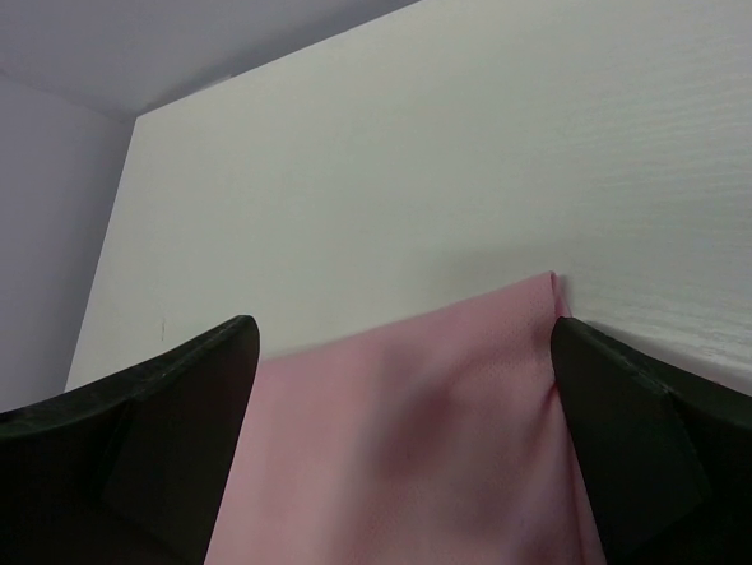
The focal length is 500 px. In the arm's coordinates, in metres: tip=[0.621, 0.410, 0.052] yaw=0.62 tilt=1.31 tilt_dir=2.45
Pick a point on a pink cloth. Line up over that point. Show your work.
Pink cloth: at (405, 443)
Going straight down, the gripper lands at: (456, 334)
Error right in the image: about -0.017 m
Error up in the image: about -0.034 m
Image right, in the arm's axes = (cos(yaw), sin(yaw)) = (cos(0.62), sin(0.62)) = (0.814, 0.581)
Image up, in the arm's axes = (-sin(yaw), cos(yaw)) = (-0.581, 0.814)
Move = error right * image right + error up * image up = -0.017 * (0.814, 0.581) + (-0.034) * (-0.581, 0.814) = (0.006, -0.038) m
Goal = tip + move = (0.621, 0.410) + (0.006, -0.038) = (0.627, 0.372) m
Distance to move = sqrt(0.006^2 + (-0.038)^2) = 0.038 m
Lined up to begin with (within 0.02 m)? 0.038 >= 0.02, so no
